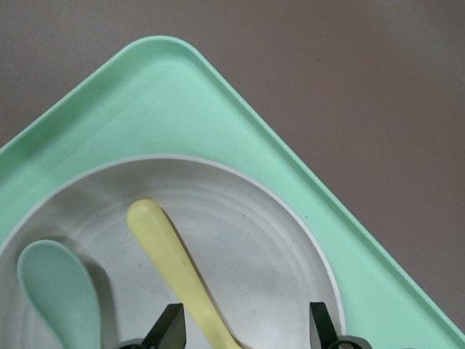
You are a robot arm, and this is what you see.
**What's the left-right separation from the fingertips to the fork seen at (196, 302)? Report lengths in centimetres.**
Left 3.3 cm

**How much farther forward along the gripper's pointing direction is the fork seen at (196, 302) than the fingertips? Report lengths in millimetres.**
33 mm

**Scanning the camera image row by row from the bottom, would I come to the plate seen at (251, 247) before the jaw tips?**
No

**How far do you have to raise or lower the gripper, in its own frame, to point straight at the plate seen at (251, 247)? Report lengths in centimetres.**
Up 2.9 cm

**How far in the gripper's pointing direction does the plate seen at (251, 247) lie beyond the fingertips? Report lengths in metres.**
0.043 m

